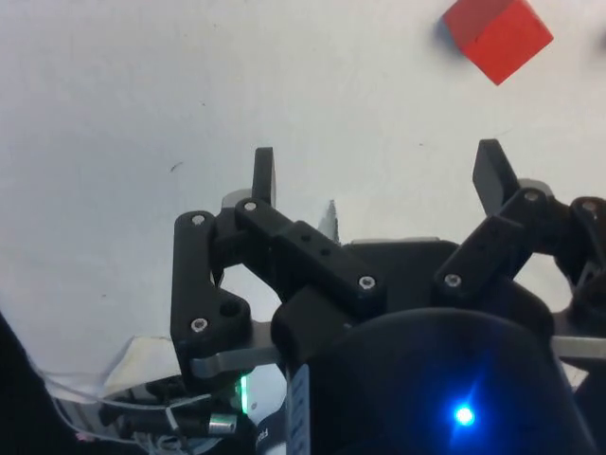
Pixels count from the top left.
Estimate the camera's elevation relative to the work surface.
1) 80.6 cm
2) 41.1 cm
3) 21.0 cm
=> 2
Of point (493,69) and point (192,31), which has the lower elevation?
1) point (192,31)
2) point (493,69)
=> 1
